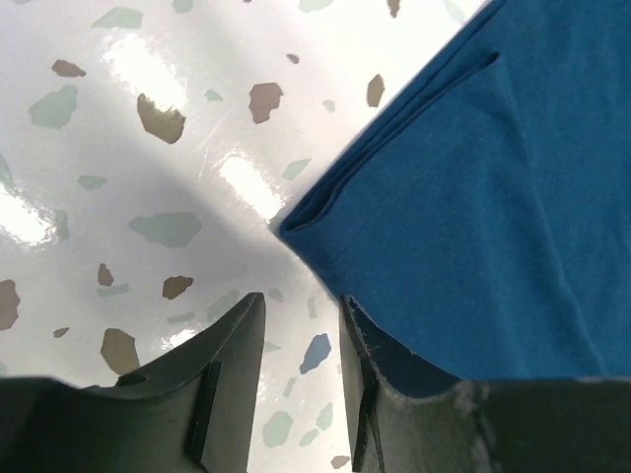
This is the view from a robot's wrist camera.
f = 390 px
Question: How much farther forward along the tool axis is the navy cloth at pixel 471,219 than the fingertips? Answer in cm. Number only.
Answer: 6.1

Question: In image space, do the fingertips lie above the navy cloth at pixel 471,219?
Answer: no

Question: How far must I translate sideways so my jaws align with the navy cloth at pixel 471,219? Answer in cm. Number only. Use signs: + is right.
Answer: 8.7

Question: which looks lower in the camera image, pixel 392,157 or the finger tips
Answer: the finger tips

